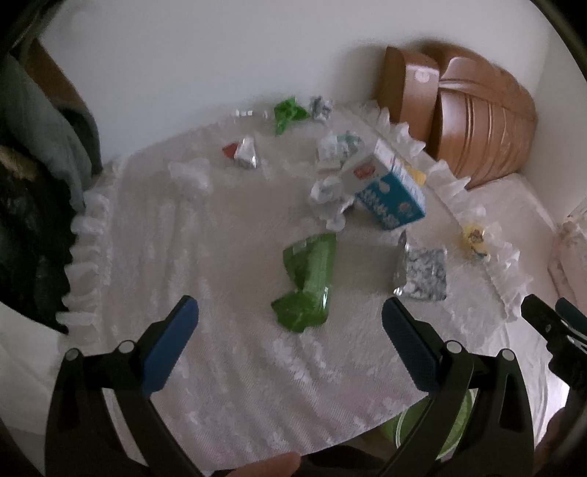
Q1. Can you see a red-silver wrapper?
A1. Yes.

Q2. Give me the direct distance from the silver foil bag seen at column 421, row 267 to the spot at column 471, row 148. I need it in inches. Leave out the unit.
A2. 24.7

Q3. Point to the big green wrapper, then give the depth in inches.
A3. column 308, row 278, 8.9 inches

